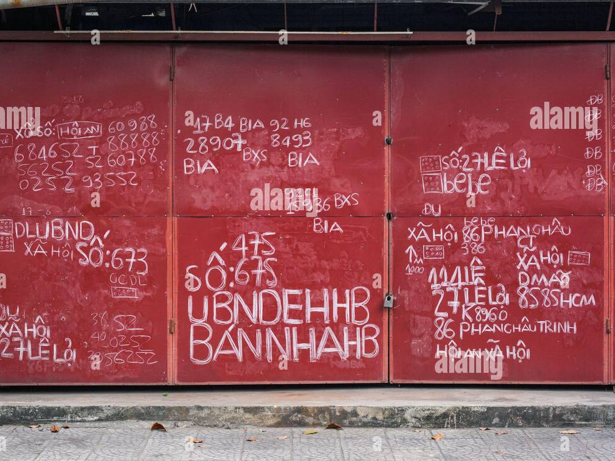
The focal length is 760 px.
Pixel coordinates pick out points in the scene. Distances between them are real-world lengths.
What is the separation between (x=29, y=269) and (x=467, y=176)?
412cm

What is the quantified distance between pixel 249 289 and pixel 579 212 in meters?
3.11

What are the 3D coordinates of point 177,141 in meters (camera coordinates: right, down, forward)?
(-1.20, -0.82, 6.95)

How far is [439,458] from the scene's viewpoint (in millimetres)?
5770

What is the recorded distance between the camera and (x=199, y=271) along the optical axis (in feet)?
22.8

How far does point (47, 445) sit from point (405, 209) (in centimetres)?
369

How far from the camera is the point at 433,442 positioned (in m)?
6.17

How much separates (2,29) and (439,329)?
16.0 feet

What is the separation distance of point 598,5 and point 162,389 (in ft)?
17.2

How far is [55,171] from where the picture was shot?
6876 millimetres

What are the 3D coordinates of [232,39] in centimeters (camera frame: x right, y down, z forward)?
(-68, -173, 682)

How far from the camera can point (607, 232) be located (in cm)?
705

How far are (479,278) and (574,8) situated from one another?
257cm

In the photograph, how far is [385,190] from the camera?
706 centimetres

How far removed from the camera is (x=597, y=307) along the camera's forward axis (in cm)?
705

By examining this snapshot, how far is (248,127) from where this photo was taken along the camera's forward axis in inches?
275

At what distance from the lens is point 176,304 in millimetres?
6936

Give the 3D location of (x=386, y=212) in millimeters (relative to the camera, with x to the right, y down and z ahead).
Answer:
(735, -168, 7053)
